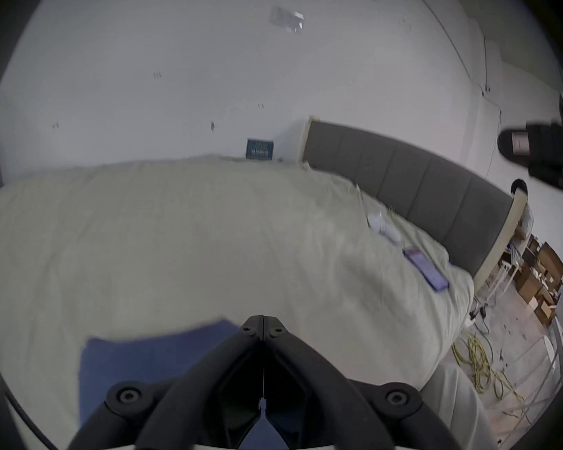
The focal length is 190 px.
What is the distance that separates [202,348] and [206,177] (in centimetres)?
58.9

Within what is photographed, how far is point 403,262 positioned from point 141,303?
581 mm

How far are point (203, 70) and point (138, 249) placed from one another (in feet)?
3.334

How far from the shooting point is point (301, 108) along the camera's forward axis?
1.145 metres

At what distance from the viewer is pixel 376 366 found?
0.218 metres

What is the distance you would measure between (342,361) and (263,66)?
4.357 feet

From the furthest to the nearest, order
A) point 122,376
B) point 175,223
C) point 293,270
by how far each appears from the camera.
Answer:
point 175,223
point 293,270
point 122,376

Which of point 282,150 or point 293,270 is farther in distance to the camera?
point 282,150

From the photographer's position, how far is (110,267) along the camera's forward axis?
23.5 centimetres

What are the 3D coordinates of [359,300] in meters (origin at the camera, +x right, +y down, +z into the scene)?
(0.147, 0.137, 0.324)

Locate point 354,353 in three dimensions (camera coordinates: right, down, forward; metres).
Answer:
(0.112, 0.188, 0.233)

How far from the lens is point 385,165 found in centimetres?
70.1

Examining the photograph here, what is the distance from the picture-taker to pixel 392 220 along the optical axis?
2.090 ft

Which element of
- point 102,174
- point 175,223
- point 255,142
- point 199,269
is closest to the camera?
point 199,269

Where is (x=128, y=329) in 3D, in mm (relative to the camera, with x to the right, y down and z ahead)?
(-195, 135, 172)

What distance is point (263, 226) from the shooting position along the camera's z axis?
455 mm

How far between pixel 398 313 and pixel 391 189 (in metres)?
0.524

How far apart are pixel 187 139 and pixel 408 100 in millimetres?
2059

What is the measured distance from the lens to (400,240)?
54.1 centimetres

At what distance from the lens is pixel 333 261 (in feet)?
1.319

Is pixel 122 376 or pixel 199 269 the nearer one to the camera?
pixel 122 376

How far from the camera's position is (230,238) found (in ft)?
1.273

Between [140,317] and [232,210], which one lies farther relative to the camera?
[232,210]
